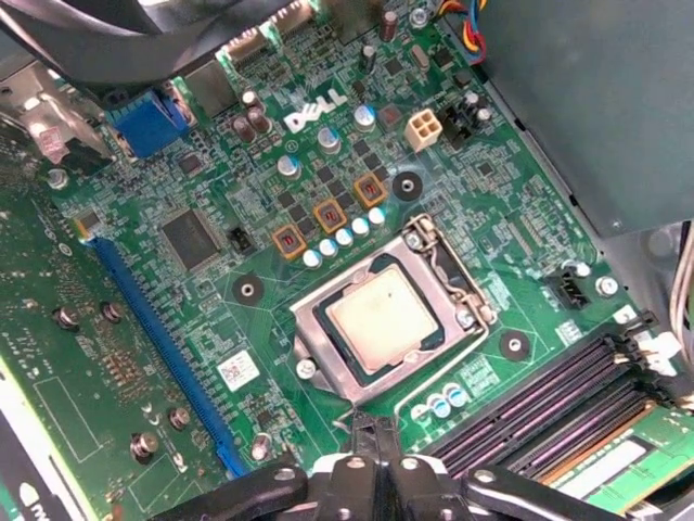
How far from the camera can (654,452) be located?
0.14 m

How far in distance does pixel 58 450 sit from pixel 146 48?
0.332 ft

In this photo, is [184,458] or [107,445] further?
[184,458]

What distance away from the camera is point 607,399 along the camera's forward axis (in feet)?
0.53

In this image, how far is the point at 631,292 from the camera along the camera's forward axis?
7.09 inches

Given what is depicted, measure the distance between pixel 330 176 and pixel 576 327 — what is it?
11.5cm

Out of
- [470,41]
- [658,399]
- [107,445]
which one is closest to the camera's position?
[107,445]

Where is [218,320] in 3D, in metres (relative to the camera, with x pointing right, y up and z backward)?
(-0.051, -0.021, -0.168)

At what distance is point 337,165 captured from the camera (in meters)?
0.17

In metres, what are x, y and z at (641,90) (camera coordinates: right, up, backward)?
(0.086, 0.051, -0.124)

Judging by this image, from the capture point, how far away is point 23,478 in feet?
0.30

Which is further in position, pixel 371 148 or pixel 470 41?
pixel 371 148

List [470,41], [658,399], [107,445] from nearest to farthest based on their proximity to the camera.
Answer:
[107,445] < [470,41] < [658,399]

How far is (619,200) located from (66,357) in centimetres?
18.8

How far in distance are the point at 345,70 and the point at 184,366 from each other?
0.440 ft

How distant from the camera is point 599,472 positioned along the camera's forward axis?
144 mm

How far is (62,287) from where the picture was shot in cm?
12.6

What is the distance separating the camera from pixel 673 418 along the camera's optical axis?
14.7 centimetres

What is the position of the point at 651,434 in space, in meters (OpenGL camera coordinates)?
(0.105, -0.058, -0.146)

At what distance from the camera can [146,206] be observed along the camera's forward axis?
6.72 inches

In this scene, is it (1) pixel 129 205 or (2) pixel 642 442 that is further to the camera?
(1) pixel 129 205

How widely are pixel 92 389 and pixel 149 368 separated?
0.03 m

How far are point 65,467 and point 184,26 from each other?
11.5cm
